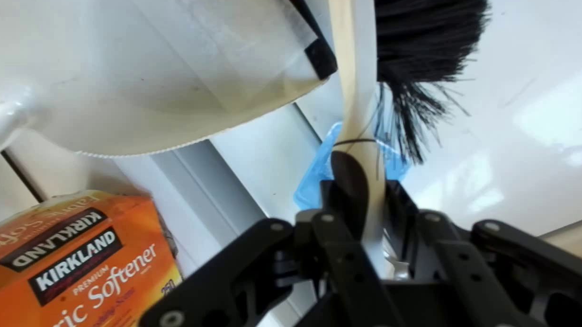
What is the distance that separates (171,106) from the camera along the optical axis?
0.994 feet

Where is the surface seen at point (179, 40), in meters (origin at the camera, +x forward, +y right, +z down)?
(0.283, -0.090, -0.099)

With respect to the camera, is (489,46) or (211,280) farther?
(489,46)

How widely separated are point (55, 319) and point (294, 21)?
10.82 inches

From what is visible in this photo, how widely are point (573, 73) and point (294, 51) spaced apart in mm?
192

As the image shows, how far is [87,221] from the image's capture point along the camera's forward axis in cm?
29.1

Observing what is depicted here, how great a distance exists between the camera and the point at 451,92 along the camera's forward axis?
256mm

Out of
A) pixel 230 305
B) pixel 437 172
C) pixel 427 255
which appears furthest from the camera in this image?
pixel 437 172

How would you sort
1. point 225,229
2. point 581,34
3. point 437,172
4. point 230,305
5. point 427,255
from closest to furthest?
1. point 230,305
2. point 427,255
3. point 581,34
4. point 437,172
5. point 225,229

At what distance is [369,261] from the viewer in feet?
0.310

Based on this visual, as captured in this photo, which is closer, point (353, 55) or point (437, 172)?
point (353, 55)

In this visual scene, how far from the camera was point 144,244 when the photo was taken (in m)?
0.333

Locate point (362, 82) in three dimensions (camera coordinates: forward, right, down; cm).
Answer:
(14.4, 3.0, -3.4)

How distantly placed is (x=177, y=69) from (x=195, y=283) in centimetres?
23.9

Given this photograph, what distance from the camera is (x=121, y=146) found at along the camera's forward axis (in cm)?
26.5

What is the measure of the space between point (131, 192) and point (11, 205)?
16.1cm

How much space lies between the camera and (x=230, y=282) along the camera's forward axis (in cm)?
9.3

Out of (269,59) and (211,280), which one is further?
(269,59)

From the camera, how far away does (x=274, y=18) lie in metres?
0.259

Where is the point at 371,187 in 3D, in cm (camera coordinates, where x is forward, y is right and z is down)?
(15.0, 3.5, 1.0)

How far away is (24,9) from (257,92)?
17.4cm

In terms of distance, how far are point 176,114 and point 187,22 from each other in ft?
0.247

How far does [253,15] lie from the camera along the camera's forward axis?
26.1 centimetres
